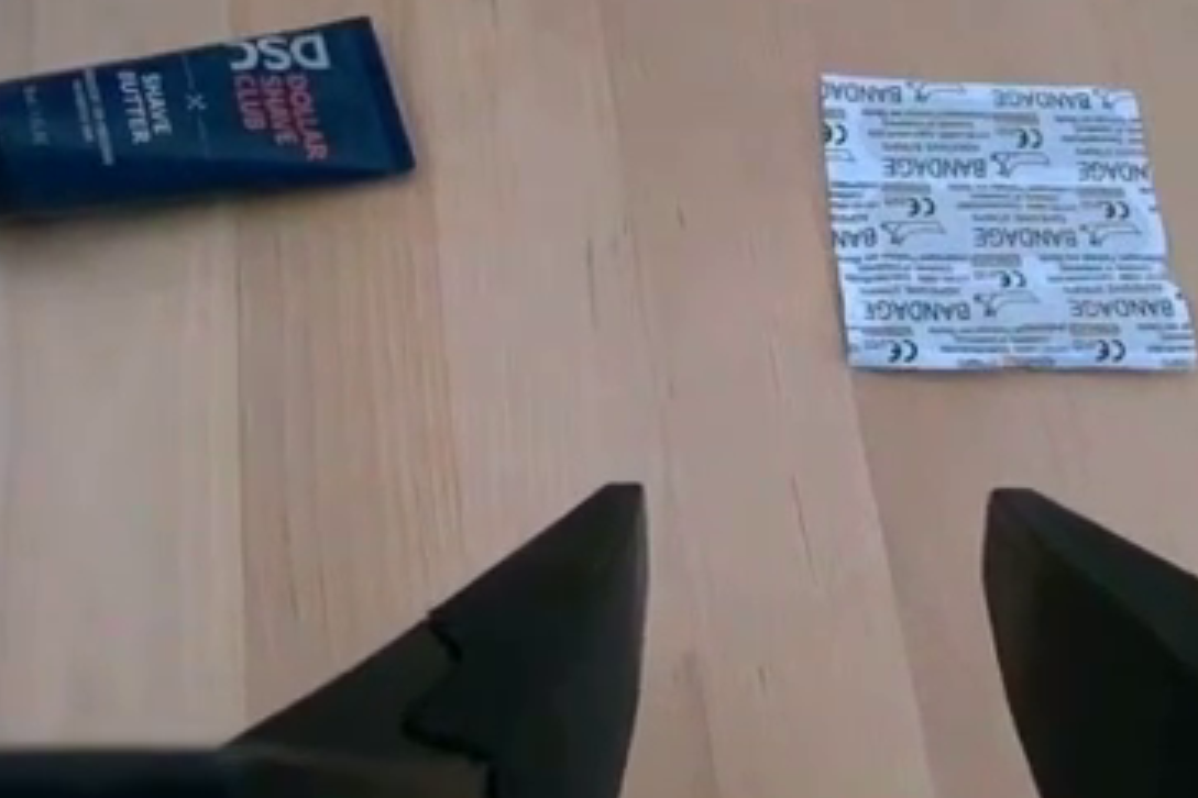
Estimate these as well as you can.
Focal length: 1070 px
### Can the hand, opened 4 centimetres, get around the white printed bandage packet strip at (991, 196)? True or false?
false

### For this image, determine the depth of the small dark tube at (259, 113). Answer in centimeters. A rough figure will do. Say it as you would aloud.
twenty-five centimetres

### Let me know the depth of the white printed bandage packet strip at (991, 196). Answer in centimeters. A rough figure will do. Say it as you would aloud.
twenty-eight centimetres

